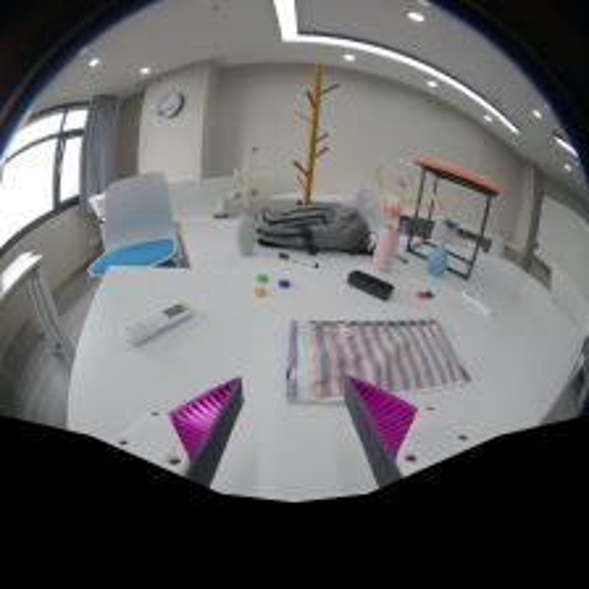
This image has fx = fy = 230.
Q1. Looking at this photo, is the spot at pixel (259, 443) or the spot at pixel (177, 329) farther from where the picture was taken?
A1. spot at pixel (177, 329)

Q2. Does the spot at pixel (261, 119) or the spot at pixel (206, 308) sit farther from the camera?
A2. spot at pixel (261, 119)

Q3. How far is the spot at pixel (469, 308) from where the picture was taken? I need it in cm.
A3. 59.0

